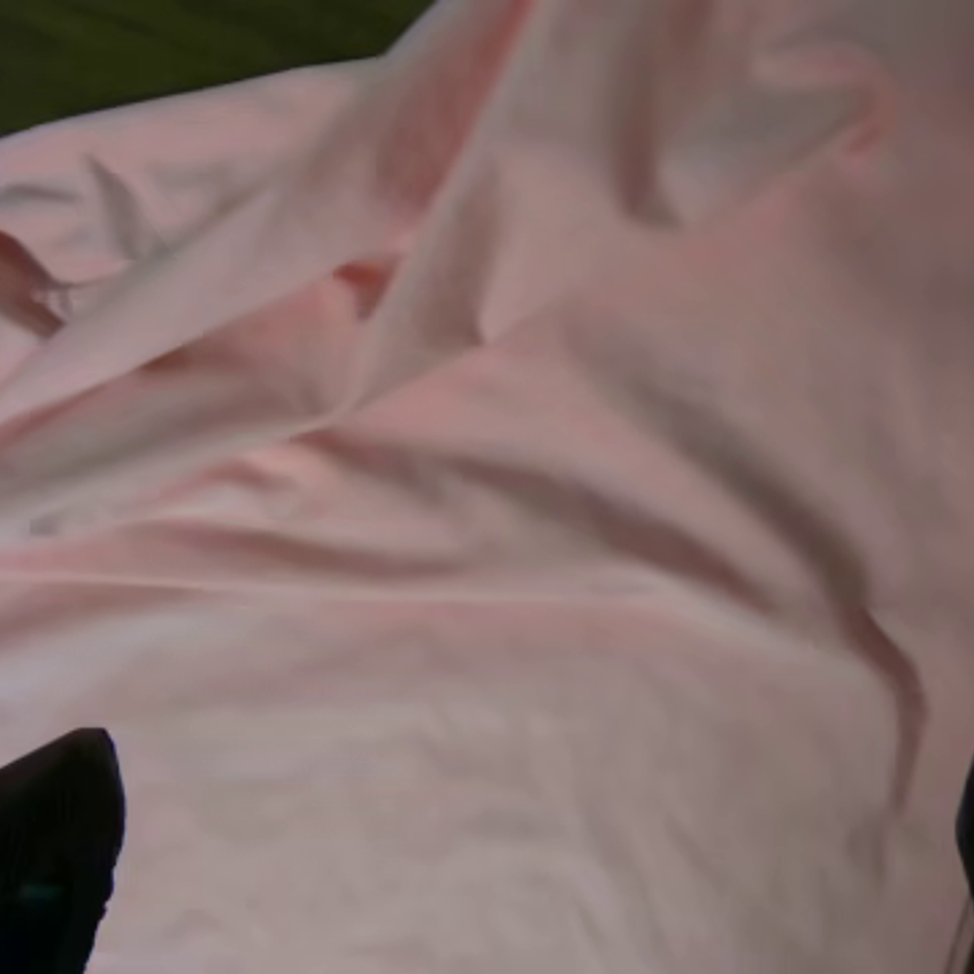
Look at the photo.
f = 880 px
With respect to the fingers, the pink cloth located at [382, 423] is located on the left.
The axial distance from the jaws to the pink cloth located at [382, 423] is 16.1 cm.
